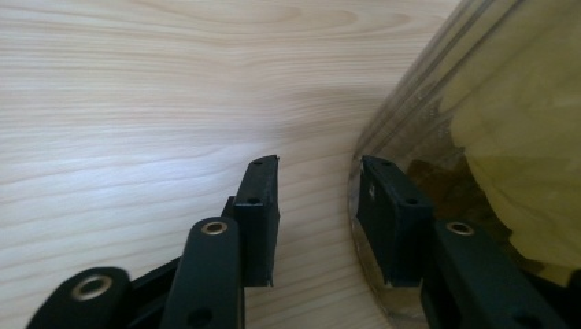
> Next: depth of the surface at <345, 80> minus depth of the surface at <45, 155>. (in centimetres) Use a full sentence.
Subtracting the depth of the surface at <45, 155> from that of the surface at <345, 80> gives 6.6 centimeters.
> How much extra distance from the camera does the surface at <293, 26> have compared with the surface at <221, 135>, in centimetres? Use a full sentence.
Behind the surface at <221, 135>, at a greater camera distance, sits the surface at <293, 26>, by 4.8 centimeters.
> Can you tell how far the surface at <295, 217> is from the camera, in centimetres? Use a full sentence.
The estimated depth of the surface at <295, 217> from the camera is 13.8 centimeters.
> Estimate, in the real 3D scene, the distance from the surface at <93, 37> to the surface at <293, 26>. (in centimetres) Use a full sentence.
The actual distance between the surface at <93, 37> and the surface at <293, 26> is close to 11.3 centimeters.
